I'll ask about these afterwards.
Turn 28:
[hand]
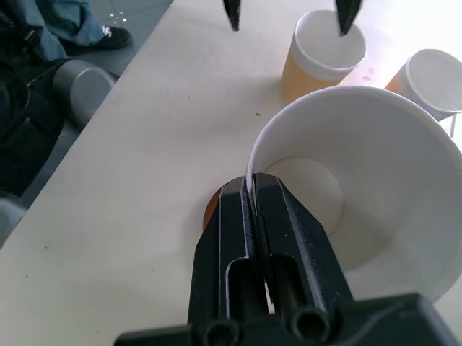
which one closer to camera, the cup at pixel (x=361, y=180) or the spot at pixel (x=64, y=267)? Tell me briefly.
Going with the cup at pixel (x=361, y=180).
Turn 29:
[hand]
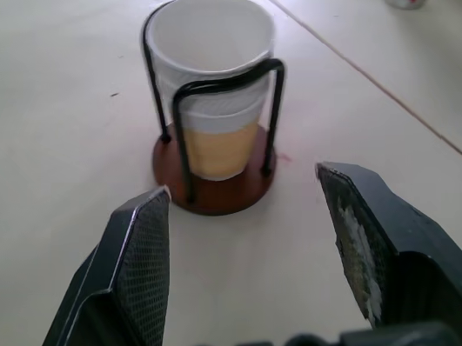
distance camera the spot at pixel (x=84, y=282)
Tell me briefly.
Close to 2.5 inches.
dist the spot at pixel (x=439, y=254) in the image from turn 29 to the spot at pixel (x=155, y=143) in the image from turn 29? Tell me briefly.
roughly 10.2 inches
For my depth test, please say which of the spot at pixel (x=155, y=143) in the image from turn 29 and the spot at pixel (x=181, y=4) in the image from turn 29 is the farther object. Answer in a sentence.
The spot at pixel (x=155, y=143) in the image from turn 29 is further away.
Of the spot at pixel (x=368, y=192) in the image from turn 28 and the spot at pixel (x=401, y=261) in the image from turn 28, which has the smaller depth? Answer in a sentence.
That's the spot at pixel (x=401, y=261) in the image from turn 28.
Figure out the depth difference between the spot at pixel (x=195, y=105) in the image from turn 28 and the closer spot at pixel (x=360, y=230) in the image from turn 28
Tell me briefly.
7.4 inches.
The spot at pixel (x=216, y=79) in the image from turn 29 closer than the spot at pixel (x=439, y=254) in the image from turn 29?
No.
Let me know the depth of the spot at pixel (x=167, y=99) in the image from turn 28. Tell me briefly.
About 12.5 inches.
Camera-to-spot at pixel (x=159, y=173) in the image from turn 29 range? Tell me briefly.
Around 10.8 inches.
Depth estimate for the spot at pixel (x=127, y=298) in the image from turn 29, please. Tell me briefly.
That's 2.6 inches.
